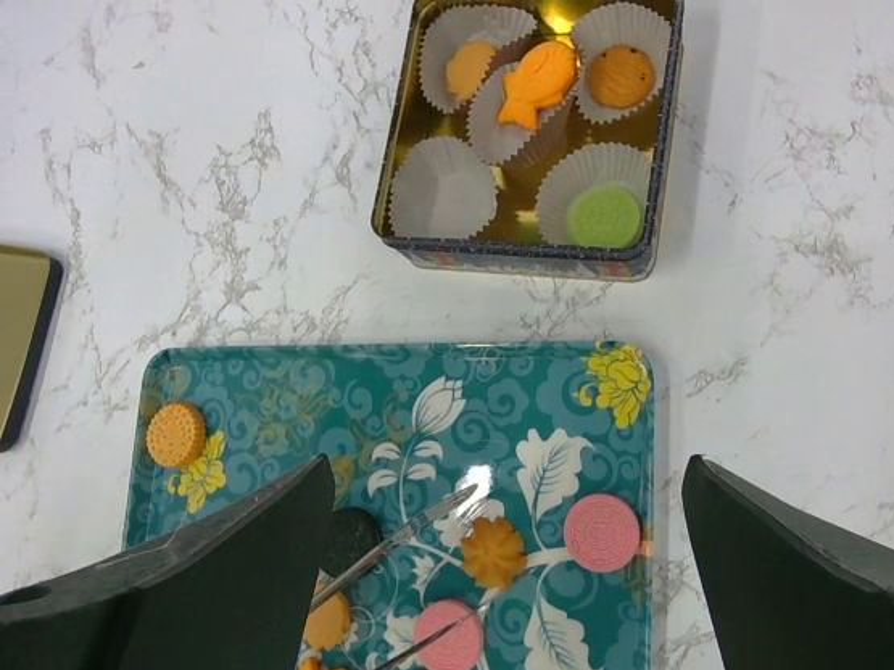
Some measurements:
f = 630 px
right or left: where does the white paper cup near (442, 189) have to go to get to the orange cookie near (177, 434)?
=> left
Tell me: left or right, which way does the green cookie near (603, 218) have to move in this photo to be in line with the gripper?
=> left
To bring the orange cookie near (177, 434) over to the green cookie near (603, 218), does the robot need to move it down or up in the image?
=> up
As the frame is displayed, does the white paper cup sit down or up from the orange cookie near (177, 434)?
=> up
